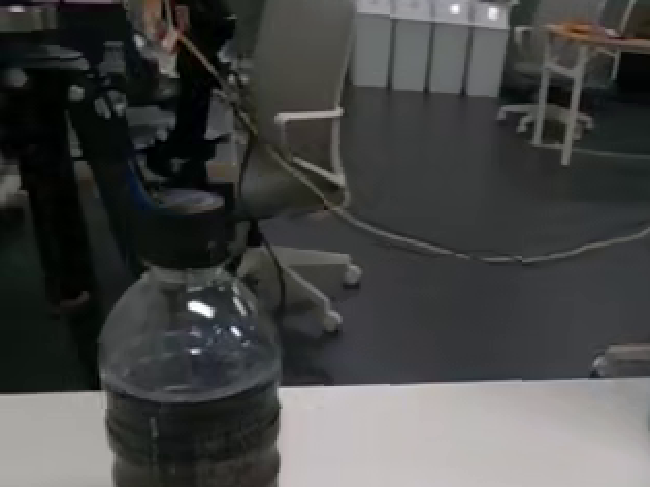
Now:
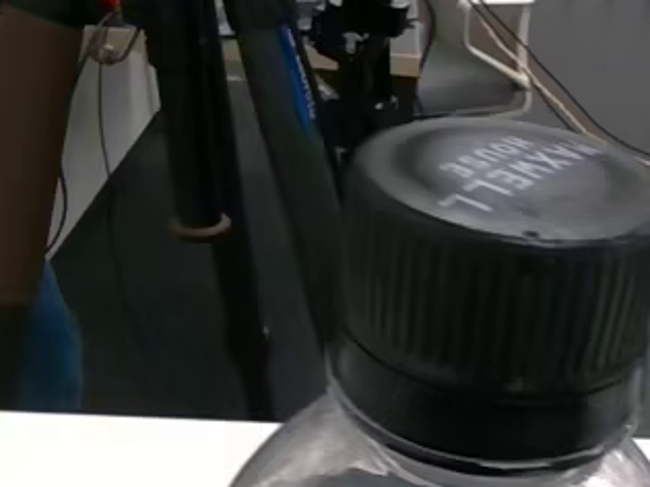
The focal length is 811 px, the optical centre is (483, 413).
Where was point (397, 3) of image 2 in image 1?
[209, 136]
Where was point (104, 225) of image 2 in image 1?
out of view
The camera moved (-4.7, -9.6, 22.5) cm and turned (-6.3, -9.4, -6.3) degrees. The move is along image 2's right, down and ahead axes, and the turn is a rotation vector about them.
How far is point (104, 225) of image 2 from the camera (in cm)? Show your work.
Same point in image 1: out of view, so can't triangulate
Estimated depth ≈ 217.1 cm
